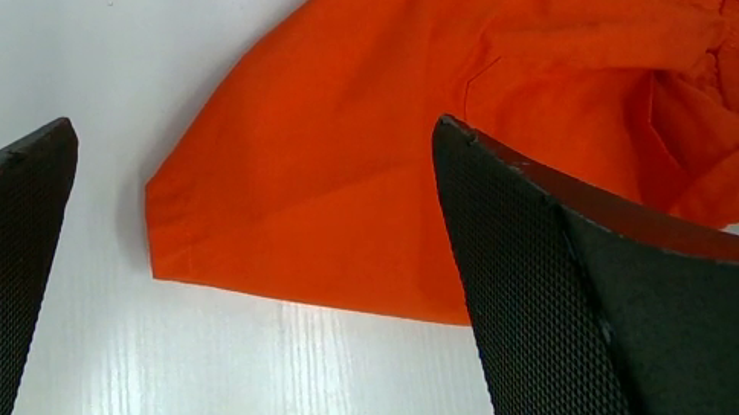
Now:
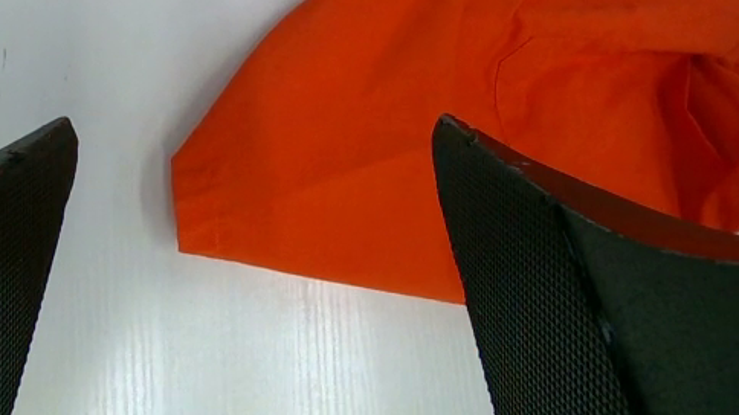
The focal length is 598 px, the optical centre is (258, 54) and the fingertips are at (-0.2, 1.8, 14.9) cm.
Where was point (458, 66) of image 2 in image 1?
[429, 86]
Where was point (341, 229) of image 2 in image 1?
[315, 252]
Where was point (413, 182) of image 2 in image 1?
[388, 202]
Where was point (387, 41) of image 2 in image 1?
[358, 64]
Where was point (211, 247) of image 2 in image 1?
[186, 273]
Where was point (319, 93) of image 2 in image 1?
[293, 117]
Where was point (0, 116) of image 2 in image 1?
out of view
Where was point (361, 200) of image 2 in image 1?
[335, 222]
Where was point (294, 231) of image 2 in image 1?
[269, 254]
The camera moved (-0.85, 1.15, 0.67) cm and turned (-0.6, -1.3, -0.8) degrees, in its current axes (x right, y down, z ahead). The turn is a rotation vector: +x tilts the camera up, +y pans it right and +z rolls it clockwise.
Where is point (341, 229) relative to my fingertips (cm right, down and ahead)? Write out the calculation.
In image 1: (315, 252)
Lens distortion: small
Without the rotation = (315, 252) rotated by (0.6, 1.3, 0.8) degrees = (326, 246)
Disparity in y = 246 - 229 = 17 px
Pixels from centre = 246 - 54 = 192 px
Depth = (focal length × move down - pixels from centre × move ahead) / disparity = (598 × 1.15 - 192 × 0.67) / 17 = (687.7 - 128.64) / 17 = 559.06 / 17 = 32.9 cm
Right of the camera = (x - centre x) × depth / focal length = (341 - 258) × 32.9 / 598 = 4.6 cm
Down from the camera = (y - centre y) × depth / focal length = (229 - 54) × 32.9 / 598 = 9.6 cm
Offset = (right, down, depth) - fingertips = (4.6, 9.6, 32.9) - (-0.2, 1.8, 14.9) = (4.8, 7.8, 18.0) cm
Would the fingertips close on that exact spot? no
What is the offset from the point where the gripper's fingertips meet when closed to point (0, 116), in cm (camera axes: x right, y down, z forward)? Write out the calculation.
In image 1: out of view, so can't triangulate
Estimated depth ≈ 31.3 cm
Right of the camera = (x - centre x) × depth / focal length = (0 - 258) × 31.3 / 598 = -13.5 cm
Down from the camera = (y - centre y) × depth / focal length = (116 - 54) × 31.3 / 598 = 3.2 cm
Offset = (right, down, depth) - fingertips = (-13.5, 3.2, 31.3) - (-0.2, 1.8, 14.9) = (-13.3, 1.4, 16.4) cm
Would the fingertips close on that exact spot? no
